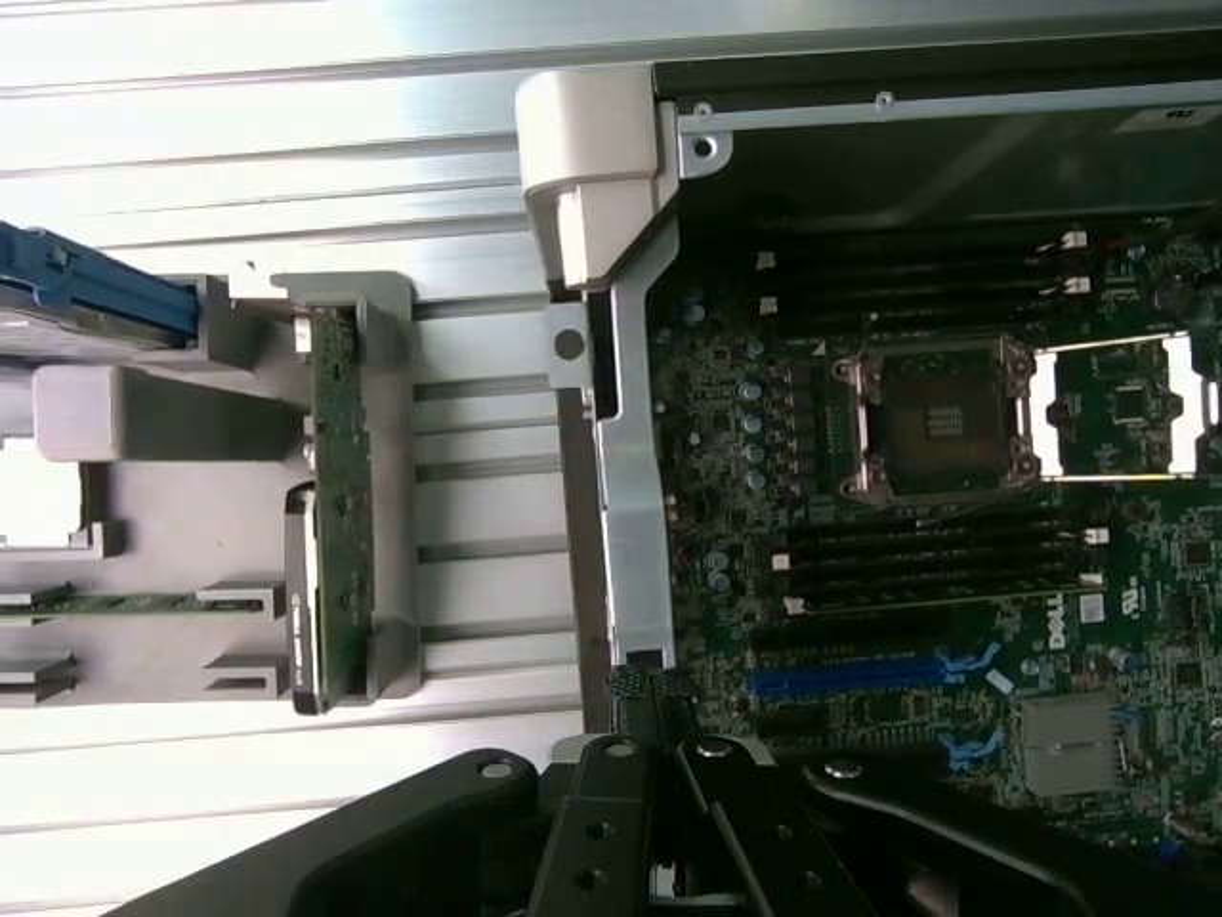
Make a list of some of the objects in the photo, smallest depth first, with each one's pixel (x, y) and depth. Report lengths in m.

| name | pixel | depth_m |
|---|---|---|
| gray plastic block | [83, 413] | 0.222 |
| green circuit board | [342, 509] | 0.307 |
| gray plastic block | [230, 337] | 0.339 |
| gray plastic block | [260, 675] | 0.341 |
| green circuit board | [62, 604] | 0.346 |
| green circuit board | [951, 507] | 0.354 |

